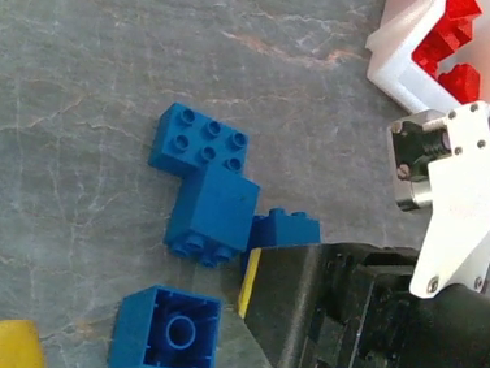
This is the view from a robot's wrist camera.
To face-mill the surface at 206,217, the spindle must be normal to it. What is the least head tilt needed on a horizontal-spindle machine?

89°

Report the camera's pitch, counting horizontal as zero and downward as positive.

53°

